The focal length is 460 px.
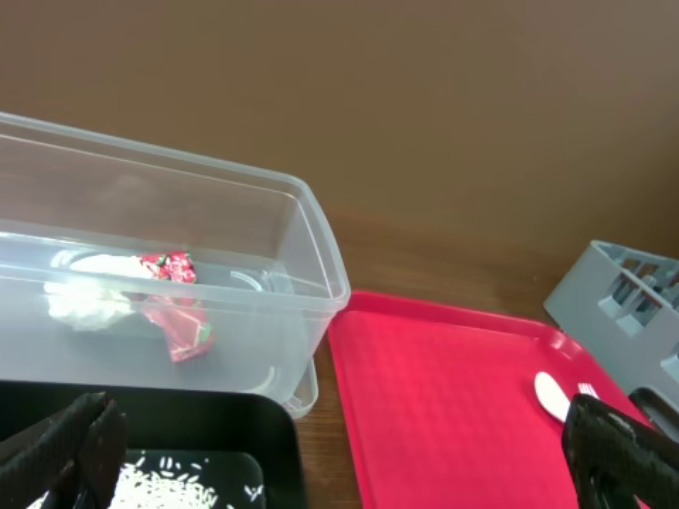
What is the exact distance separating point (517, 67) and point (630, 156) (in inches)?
10.02

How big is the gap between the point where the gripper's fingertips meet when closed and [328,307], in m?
0.166

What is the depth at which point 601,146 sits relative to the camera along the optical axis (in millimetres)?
667

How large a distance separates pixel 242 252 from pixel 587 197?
56.2cm

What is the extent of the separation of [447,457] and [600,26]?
1.844 ft

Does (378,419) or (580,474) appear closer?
(580,474)

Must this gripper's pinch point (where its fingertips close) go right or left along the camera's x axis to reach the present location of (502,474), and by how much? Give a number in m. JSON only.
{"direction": "right", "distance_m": 0.117}

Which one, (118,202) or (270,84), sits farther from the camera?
(270,84)

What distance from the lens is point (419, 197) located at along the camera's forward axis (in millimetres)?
657

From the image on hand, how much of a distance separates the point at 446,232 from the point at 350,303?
1.012 ft

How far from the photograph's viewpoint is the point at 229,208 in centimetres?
40.4

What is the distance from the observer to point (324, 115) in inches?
22.48

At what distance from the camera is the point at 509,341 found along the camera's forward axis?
1.577 feet

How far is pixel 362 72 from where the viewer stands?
0.551m

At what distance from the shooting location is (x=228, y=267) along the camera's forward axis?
0.427m

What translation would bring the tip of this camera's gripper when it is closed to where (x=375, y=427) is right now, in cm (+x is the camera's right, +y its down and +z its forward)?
(2.6, 8.9, 23.1)

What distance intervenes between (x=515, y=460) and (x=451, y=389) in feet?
0.235

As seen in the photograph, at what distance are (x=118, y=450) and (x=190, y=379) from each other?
0.186 meters

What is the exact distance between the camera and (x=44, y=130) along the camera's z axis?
33.9 cm

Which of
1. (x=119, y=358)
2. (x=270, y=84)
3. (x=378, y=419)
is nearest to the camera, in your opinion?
(x=119, y=358)

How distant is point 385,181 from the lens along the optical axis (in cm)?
63.3

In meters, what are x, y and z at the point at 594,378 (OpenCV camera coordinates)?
(0.261, 0.126, 0.462)

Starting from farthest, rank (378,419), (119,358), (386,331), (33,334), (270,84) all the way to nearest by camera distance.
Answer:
(270,84) > (386,331) > (378,419) > (119,358) > (33,334)

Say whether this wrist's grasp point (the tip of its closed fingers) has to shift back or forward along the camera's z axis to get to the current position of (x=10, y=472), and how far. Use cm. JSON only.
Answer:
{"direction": "back", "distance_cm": 3.0}

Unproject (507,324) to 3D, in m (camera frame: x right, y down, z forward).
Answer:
(0.181, 0.075, 0.491)

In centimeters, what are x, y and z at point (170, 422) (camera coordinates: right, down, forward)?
(-9.4, 9.3, 25.5)

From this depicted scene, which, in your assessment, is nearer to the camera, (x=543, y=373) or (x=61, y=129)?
(x=61, y=129)
